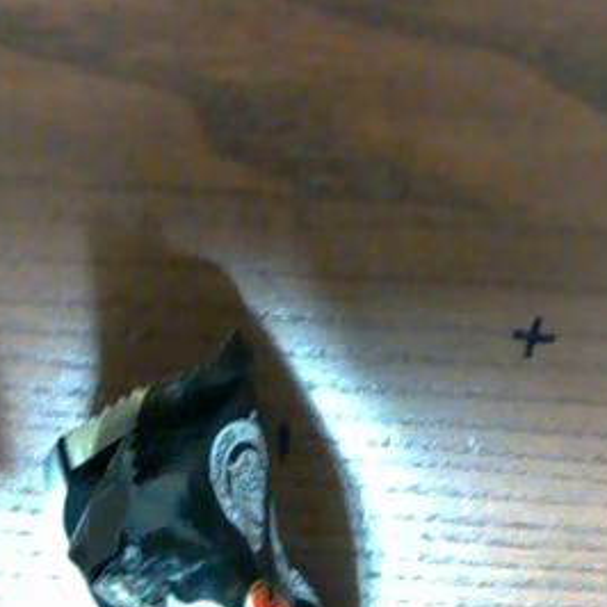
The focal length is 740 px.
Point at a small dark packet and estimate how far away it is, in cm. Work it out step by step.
Pixel: (204, 596)
Edge pixels: (81, 570), (274, 515)
Size in pixels = sqrt((274 - 81)**2 + (570 - 515)**2) = 201 px
Physical size ~ 2.3 cm
Depth = focal length * physical size / size in pixels = 740 * 2.3 / 201 = 8.5 cm
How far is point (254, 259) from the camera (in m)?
0.099
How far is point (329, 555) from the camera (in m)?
0.113
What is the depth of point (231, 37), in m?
0.090
